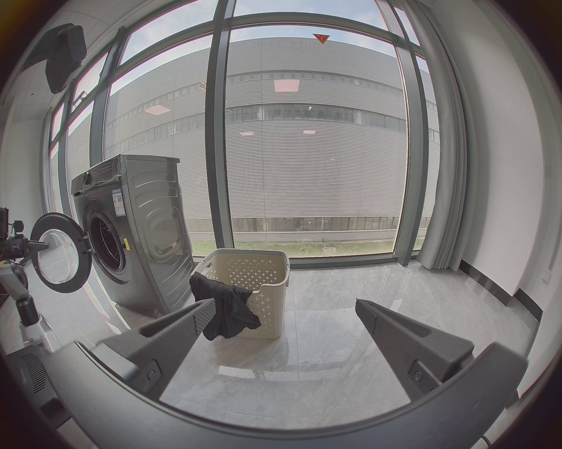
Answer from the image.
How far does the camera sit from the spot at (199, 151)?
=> roughly 952 millimeters
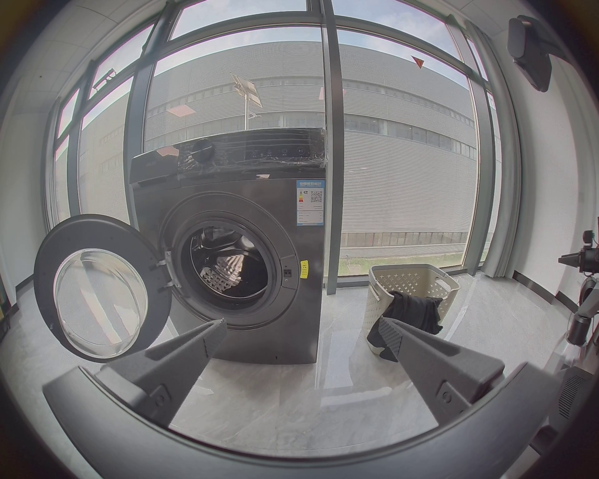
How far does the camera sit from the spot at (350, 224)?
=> roughly 1069 millimeters
